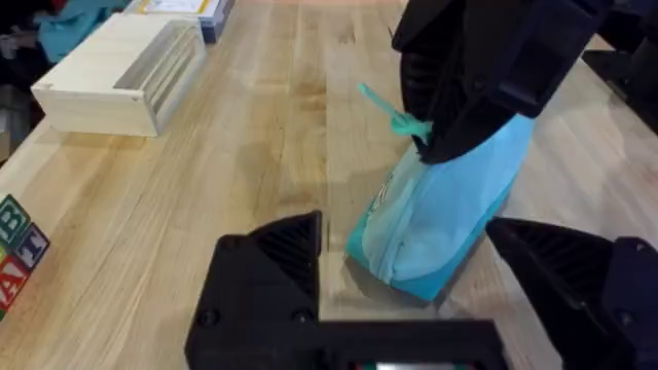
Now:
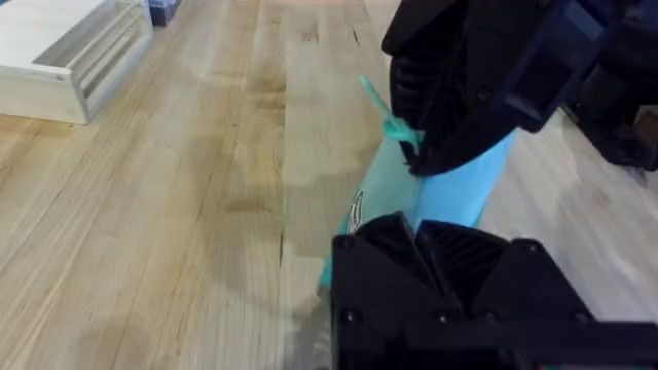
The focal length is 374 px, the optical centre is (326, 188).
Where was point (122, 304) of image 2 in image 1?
[198, 285]
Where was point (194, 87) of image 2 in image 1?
[244, 97]
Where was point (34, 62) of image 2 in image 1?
[114, 87]
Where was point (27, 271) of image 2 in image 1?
[122, 260]
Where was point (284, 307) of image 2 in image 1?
[332, 286]
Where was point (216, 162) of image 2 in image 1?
[267, 163]
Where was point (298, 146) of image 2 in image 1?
[339, 143]
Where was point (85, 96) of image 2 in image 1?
[155, 112]
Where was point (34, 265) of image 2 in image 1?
[127, 255]
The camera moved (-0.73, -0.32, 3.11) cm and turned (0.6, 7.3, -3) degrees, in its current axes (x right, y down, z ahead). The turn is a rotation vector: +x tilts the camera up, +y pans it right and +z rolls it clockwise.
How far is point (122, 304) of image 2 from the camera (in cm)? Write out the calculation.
In image 1: (198, 285)
Lens distortion: small
Corrected for the turn = (198, 285) rotated by (-0.6, -7.3, 3) degrees = (136, 286)
Parallax in y = 286 − 304 = -18 px
Pixels from centre = 286 − 188 = 98 px
Depth = (focal length × move down − pixels from centre × move ahead) ÷ parallax = (374 × (-0.32) − 98 × 3.11) ÷ (-18) = (-119.68 − 304.78) ÷ (-18) = -424.46 ÷ (-18) = 23.6 cm
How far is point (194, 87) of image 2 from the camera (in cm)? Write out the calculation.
In image 1: (244, 97)
Lens distortion: small
Corrected for the turn = (244, 97) rotated by (-0.6, -7.3, 3) degrees = (198, 92)
Parallax in y = 92 − 87 = 5 px, too small to triangulate
Depth by eye ≈ 41.7 cm
